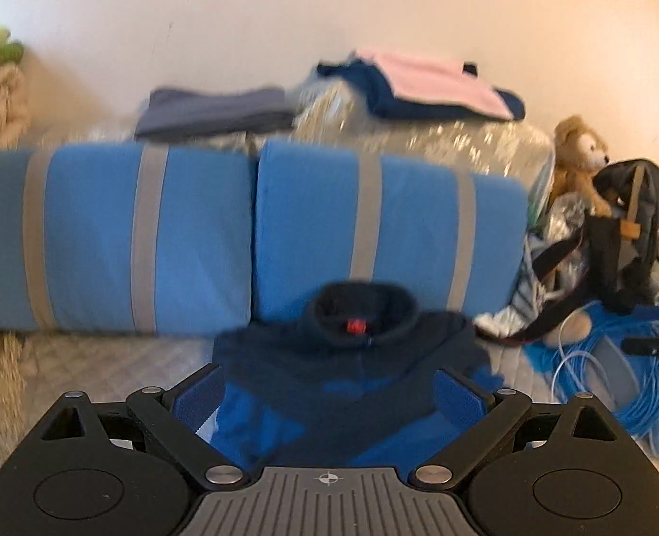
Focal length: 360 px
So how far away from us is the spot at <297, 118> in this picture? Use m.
Maybe 0.66m.
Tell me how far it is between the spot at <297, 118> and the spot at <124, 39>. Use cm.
51cm
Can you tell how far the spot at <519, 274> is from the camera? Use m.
0.76m, roughly.
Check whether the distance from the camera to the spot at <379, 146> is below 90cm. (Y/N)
Y
